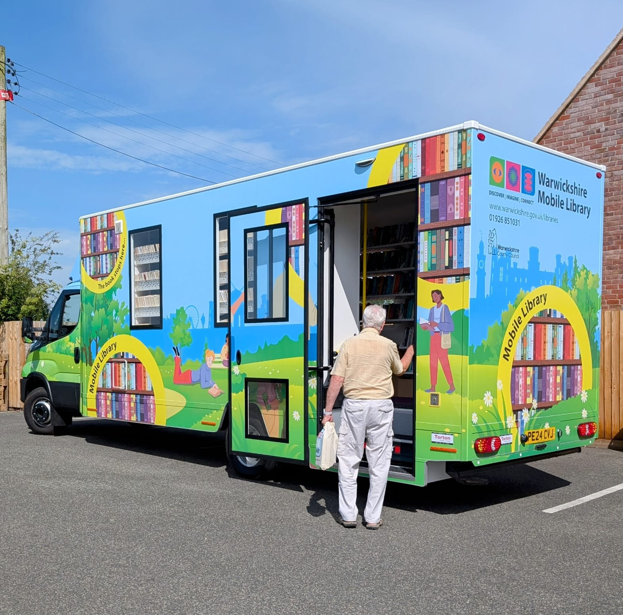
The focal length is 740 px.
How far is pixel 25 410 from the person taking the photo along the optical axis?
10.5m

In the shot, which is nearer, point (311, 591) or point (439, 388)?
point (311, 591)

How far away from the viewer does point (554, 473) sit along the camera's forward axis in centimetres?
755

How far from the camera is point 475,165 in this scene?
534cm

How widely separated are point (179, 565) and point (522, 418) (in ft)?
9.34

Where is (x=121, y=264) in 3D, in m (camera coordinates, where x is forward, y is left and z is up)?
(8.57, 2.21, 0.50)

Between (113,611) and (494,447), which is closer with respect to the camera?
(113,611)

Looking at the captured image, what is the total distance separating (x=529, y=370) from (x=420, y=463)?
1168mm

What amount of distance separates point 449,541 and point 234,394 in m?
2.75

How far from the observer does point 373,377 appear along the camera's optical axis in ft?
18.2

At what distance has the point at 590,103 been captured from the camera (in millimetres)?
11655

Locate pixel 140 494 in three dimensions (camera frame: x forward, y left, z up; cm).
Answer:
(655, 152, -166)

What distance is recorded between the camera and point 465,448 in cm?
528

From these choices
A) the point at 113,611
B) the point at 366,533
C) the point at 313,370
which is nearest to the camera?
the point at 113,611

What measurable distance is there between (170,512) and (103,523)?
0.55 meters

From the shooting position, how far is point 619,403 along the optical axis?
30.0 feet

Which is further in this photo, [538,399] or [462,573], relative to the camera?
[538,399]

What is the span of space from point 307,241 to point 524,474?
3294 millimetres

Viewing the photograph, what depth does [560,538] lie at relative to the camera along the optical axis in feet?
16.9

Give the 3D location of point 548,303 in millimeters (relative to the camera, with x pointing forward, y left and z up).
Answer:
(6013, -1939, 32)

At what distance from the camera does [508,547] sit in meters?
4.93

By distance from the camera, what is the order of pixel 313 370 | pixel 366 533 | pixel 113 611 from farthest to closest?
1. pixel 313 370
2. pixel 366 533
3. pixel 113 611

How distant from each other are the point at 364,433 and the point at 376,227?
3251 millimetres
